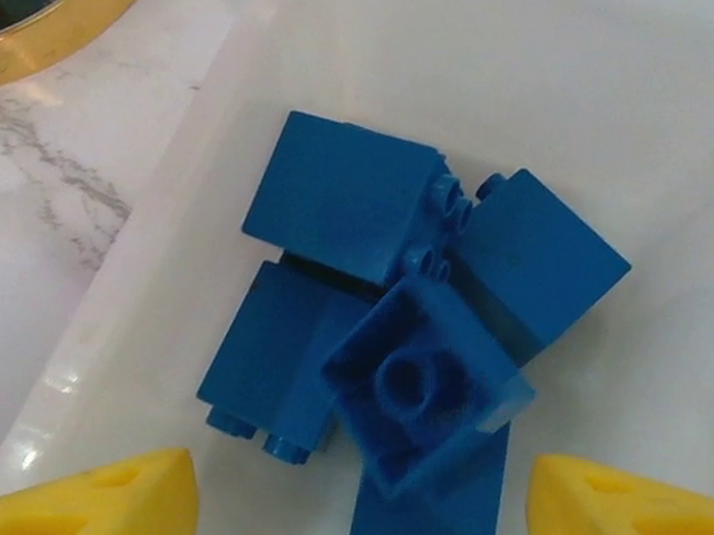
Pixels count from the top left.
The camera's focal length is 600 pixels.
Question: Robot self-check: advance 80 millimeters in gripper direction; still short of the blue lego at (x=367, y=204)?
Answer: no

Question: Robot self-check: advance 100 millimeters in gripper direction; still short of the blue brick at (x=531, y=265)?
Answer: no

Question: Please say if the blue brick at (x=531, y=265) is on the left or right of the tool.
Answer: right

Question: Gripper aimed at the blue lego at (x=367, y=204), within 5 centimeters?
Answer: yes

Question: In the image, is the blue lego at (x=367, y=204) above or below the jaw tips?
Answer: above

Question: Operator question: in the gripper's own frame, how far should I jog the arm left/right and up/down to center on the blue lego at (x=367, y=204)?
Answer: 1 millimeter right, then 25 millimeters up

